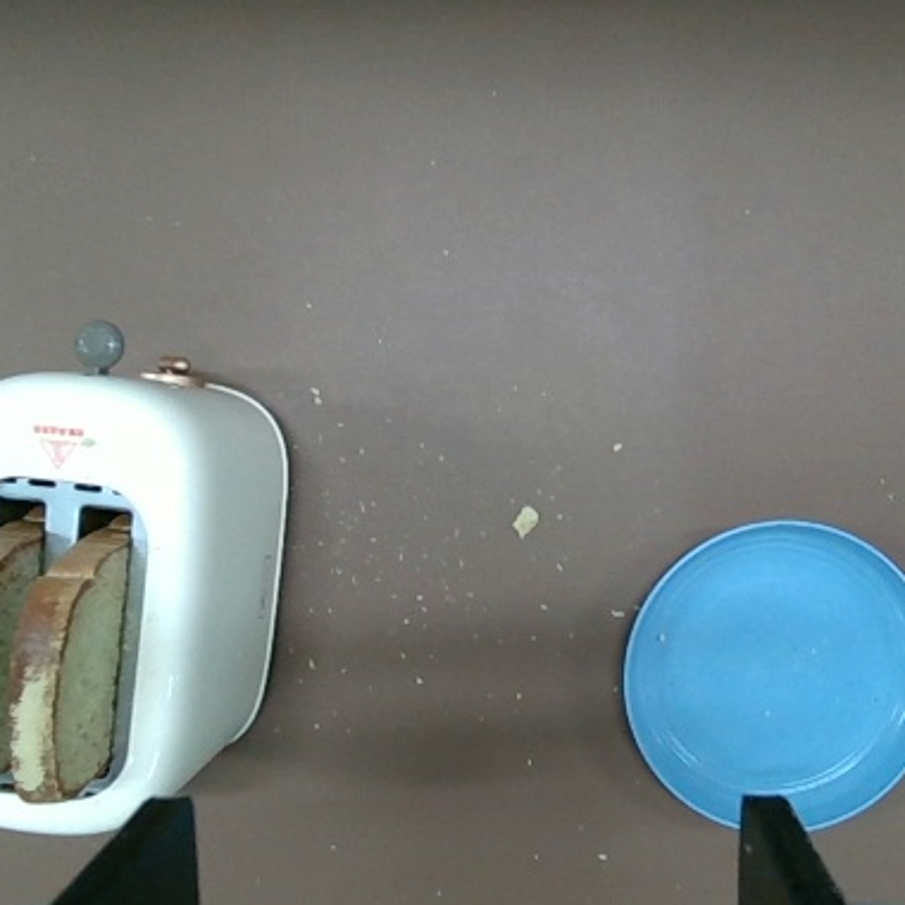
Measured against the claw, the white toaster lies left.
Only counting the approach direction, the white toaster is forward of the fingertip plane by 0.283 m.
